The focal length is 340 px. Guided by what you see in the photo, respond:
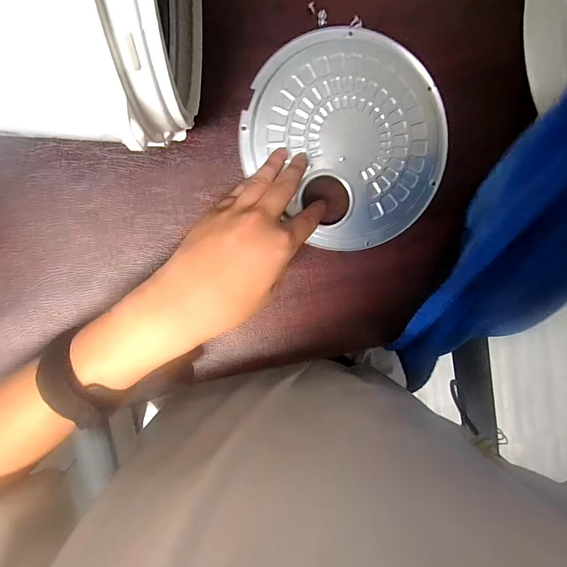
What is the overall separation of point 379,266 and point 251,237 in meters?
0.15

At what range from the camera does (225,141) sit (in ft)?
0.95

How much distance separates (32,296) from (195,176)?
0.17 meters

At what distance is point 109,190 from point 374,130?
23.4cm

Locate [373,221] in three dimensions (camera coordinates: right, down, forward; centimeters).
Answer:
(8.2, -5.6, 30.7)

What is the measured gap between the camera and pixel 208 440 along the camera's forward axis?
0.27 m

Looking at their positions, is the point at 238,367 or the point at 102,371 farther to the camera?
the point at 238,367

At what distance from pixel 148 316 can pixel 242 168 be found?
0.15 metres

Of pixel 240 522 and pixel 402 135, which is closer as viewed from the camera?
pixel 240 522

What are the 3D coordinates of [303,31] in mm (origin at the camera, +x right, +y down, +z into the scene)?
(17, -217, 291)

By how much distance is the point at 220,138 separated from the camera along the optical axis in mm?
290

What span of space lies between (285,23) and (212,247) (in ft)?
0.71

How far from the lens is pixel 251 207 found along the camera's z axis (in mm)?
237

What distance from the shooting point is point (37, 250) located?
28.3 centimetres

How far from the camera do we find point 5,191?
0.28 meters

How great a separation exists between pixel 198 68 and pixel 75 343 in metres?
0.22

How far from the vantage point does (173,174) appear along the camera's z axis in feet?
0.95

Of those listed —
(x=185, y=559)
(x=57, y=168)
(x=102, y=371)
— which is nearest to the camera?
(x=185, y=559)

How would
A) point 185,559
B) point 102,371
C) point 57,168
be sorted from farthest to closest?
1. point 57,168
2. point 102,371
3. point 185,559

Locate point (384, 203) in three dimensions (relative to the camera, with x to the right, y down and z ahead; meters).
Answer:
(0.091, -0.072, 0.305)

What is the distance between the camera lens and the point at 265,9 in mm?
286

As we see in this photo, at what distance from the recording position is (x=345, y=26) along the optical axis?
0.29m

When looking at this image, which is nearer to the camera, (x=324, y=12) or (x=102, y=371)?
(x=102, y=371)
